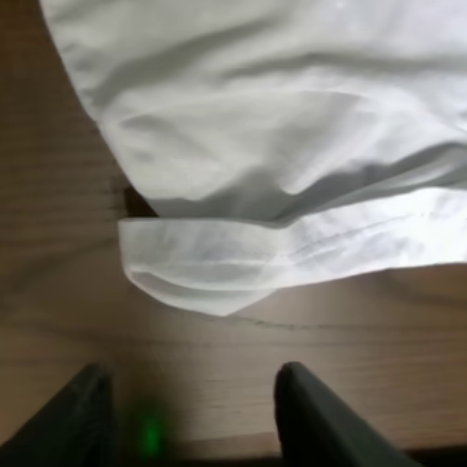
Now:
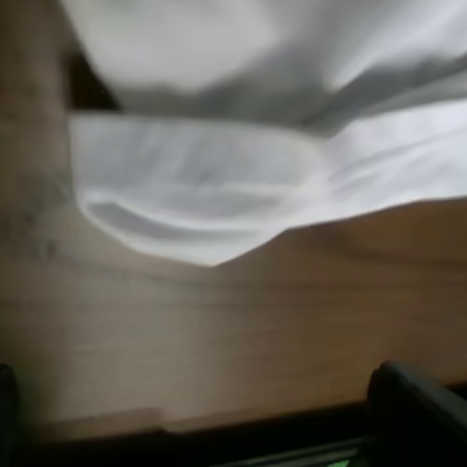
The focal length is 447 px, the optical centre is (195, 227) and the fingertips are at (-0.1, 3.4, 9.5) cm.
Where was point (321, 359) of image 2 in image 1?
[415, 395]
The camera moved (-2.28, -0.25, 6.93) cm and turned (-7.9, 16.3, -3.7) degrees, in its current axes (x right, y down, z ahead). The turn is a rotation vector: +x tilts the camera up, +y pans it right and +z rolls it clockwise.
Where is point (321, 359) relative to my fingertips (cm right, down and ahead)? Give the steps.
Same point in image 1: (415, 395)
Lens distortion: small
Without the rotation = (415, 395) rotated by (7.9, -16.3, 3.7) degrees = (260, 325)
Disparity in x = 260 − 321 = -61 px
Pixels from centre = 260 − 195 = 65 px
Depth = (focal length × move right − pixels from centre × move ahead) / disparity = (447 × (-2.28) − 65 × 6.93) / (-61) = (-1019.16 − 450.45) / (-61) = -1469.61 / (-61) = 24.1 cm
Right of the camera = (x − centre x) × depth / focal length = (321 − 195) × 24.1 / 447 = 6.8 cm
Down from the camera = (y − centre y) × depth / focal length = (359 − 227) × 24.1 / 447 = 7.1 cm
Offset = (right, down, depth) − fingertips = (6.8, 7.1, 24.1) − (-0.1, 3.4, 9.5) = (6.9, 3.7, 14.6) cm
Would closing now pinch that exact spot? no
